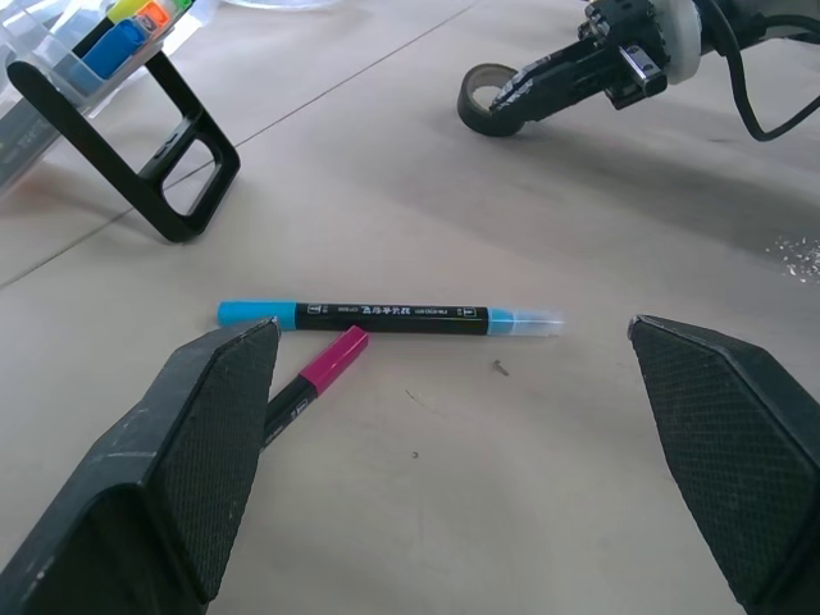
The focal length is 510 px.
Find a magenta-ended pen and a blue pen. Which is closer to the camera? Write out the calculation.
Magenta-ended pen: pixel (320, 373), depth ≈ 18.9 cm
Blue pen: pixel (391, 315), depth ≈ 21.2 cm
Compare the depths: 18.9 < 21.2
Answer: magenta-ended pen
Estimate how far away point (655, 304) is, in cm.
23.2
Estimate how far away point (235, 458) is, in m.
0.077
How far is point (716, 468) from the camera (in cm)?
7.3
